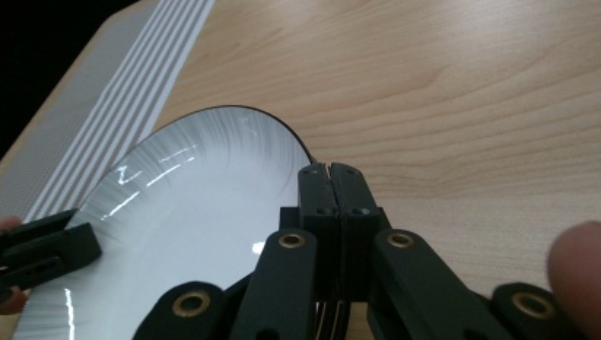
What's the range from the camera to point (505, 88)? roughly 15.9 centimeters
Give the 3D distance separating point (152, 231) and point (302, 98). roughly 13.6 centimeters
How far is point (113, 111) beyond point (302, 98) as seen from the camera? roughly 14.7 centimeters
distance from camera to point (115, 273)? roughly 19.5 centimeters
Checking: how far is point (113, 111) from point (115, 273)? roughly 24.7 centimeters
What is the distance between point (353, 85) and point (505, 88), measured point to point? roughly 8.6 centimeters
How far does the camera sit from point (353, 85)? roughly 20.9 centimeters
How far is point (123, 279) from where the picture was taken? roughly 19.5 centimeters
